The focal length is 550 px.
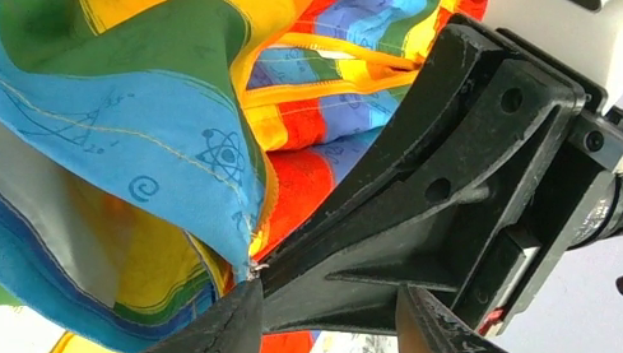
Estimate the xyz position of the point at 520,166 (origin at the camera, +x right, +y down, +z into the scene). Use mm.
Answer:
(63, -3, 163)

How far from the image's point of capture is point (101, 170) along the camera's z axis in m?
0.149

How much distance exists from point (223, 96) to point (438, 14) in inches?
15.98

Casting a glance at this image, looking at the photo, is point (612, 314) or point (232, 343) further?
point (612, 314)

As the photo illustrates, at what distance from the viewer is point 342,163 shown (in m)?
0.357

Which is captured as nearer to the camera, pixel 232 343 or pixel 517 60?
pixel 232 343

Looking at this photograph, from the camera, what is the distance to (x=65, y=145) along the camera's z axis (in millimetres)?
152

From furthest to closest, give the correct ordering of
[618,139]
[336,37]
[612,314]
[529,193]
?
[612,314] > [336,37] > [529,193] > [618,139]

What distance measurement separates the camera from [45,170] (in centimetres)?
19.5

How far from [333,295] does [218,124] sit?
0.067 m

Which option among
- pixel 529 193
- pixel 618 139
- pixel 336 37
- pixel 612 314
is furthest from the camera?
pixel 612 314

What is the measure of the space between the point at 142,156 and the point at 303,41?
24.1cm

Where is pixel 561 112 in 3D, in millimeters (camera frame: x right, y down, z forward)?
(70, -18, 152)

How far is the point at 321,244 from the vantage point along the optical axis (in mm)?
172

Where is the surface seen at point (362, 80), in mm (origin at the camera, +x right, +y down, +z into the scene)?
(41, -75, 445)

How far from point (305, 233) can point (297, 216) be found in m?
0.145

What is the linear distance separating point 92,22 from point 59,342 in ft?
0.431

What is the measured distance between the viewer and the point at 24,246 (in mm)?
180

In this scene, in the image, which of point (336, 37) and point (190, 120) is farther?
point (336, 37)

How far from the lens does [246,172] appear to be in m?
0.162

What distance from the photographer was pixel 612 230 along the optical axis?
206 millimetres

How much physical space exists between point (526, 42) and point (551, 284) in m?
0.708

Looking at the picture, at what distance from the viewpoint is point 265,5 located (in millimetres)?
225
